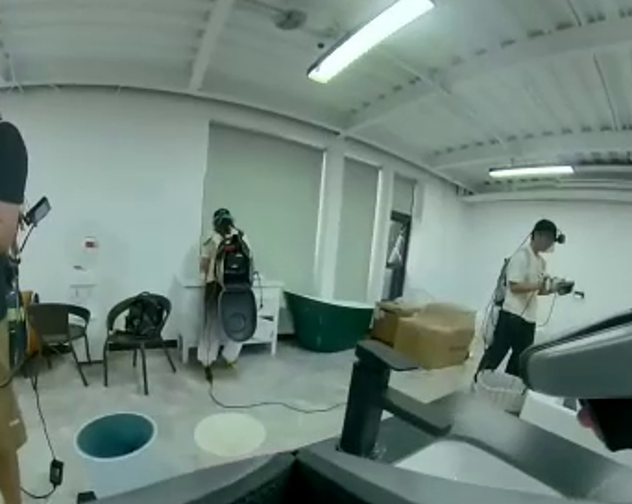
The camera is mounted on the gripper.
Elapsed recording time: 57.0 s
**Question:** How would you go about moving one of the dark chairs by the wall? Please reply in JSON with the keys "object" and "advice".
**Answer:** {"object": "dark chair", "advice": "Clear anything resting on the seat first, then grip it by both armrests and lift it rather than dragging it."}

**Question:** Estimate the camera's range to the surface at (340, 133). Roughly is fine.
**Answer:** 3.5 m.

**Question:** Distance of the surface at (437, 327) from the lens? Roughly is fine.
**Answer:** 2.7 m.

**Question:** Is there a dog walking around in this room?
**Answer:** No, there isn't.

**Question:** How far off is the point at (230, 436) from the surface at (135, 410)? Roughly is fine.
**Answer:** 1.7 m.

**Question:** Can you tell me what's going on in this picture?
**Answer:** A few people, some wearing head-mounted gear and backpacks, are standing in a white-walled room with chairs, a green bathtub, cardboard boxes and buckets.

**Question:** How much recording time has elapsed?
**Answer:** The elapsed recording time is 57.0 seconds.

